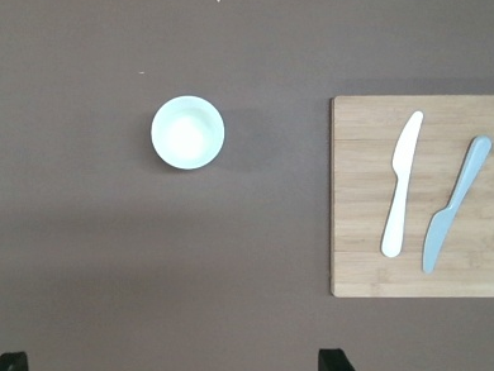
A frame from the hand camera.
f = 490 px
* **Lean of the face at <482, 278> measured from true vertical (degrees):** 89
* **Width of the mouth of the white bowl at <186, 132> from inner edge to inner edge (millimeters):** 67
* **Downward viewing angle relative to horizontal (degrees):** 86
